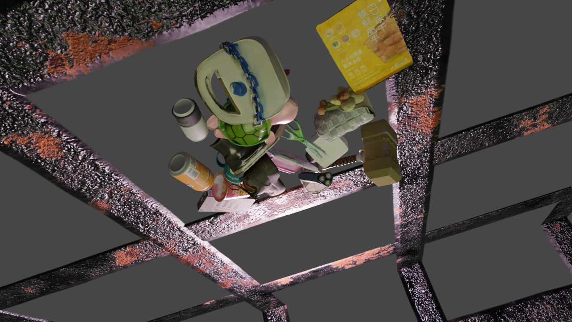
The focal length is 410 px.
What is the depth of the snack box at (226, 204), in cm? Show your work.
Edges: (199, 200), (254, 202)
True size across the view ≈ 19.8 cm
Apparent size = √((254 - 199)² + (202 - 200)²) = 55 px
Depth = focal length · true size / apparent size = 410 · 19.8 / 55 = 147.6 cm
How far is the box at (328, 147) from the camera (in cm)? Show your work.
Edges: (305, 150), (348, 150)
True size across the view ≈ 13.3 cm
Apparent size = 348 - 305 = 43 px
Depth = focal length · true size / apparent size = 410 · 13.3 / 43 = 126.8 cm
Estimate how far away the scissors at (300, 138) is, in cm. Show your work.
Edges: (285, 131), (326, 154)
True size across the view ≈ 14.0 cm
Apparent size = √((326 - 285)² + (154 - 131)²) = 47 px
Depth = focal length · true size / apparent size = 410 · 14.0 / 47 = 122.1 cm
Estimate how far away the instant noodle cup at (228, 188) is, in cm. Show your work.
Edges: (215, 174), (247, 197)
True size across the view ≈ 13.1 cm
Apparent size = √((247 - 215)² + (197 - 174)²) = 39 px
Depth = focal length · true size / apparent size = 410 · 13.1 / 39 = 137.7 cm
